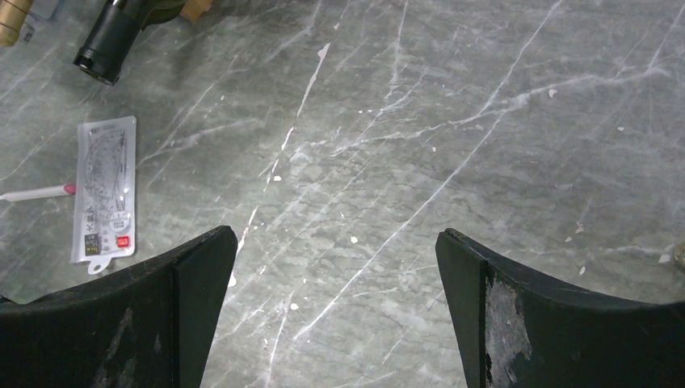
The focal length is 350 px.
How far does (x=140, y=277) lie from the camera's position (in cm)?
8.9

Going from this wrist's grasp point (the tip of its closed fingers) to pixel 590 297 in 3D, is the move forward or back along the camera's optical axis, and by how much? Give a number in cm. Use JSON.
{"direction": "back", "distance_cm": 7.4}

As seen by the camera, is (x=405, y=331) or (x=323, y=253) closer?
(x=405, y=331)

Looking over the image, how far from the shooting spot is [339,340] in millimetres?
358

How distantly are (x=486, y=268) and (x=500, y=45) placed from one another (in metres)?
0.38

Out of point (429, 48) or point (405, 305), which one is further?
point (429, 48)

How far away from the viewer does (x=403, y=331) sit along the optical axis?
351 millimetres

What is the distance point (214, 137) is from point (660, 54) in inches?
19.81

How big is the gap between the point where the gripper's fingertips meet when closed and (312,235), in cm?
23.8

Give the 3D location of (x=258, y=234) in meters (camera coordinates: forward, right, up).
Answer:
(0.391, -0.100, -0.047)

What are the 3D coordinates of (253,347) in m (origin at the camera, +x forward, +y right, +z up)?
(0.369, -0.101, -0.163)

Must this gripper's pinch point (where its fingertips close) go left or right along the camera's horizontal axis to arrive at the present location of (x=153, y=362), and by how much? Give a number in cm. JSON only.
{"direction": "left", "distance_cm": 4.5}

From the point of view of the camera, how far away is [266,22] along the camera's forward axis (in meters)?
0.44

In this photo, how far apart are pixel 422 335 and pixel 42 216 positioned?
47.9 centimetres

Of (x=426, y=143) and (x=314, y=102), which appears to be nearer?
(x=426, y=143)

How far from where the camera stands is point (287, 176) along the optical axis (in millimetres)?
399

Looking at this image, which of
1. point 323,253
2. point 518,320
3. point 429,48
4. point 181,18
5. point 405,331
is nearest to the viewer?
point 518,320

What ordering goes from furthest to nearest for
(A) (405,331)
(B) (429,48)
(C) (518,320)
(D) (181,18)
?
1. (D) (181,18)
2. (B) (429,48)
3. (A) (405,331)
4. (C) (518,320)

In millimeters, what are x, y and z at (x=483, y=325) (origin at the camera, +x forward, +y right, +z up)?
(97, 38, -37)

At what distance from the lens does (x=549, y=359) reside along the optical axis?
6.5 cm

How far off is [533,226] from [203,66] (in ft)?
1.41

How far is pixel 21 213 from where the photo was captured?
0.44 metres

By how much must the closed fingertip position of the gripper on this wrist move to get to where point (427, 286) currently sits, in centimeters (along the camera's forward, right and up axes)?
(20.7, 8.6, -7.7)

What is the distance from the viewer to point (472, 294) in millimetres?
106

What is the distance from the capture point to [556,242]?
34.7 centimetres

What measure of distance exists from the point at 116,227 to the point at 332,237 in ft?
0.84

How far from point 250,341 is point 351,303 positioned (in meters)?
0.12
